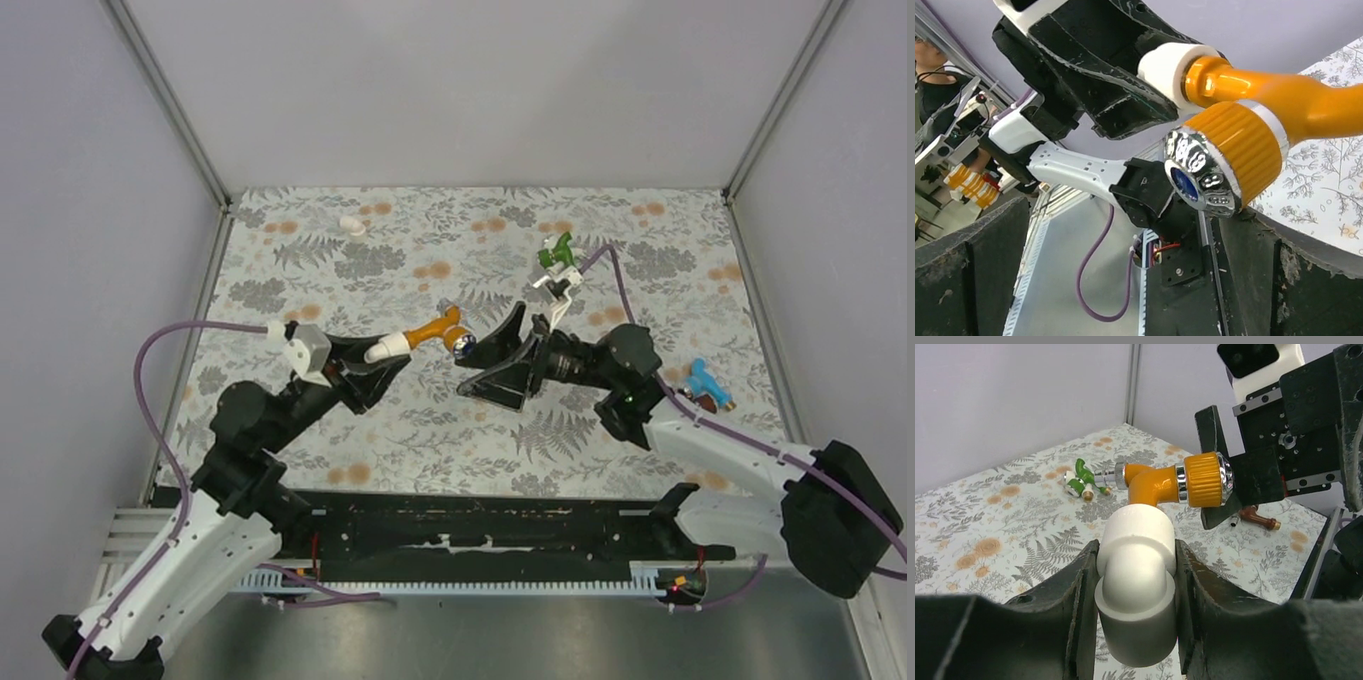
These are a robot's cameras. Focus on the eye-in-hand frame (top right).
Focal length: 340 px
Relative to the end effector, the knob at x=1224, y=161 falls on the right.
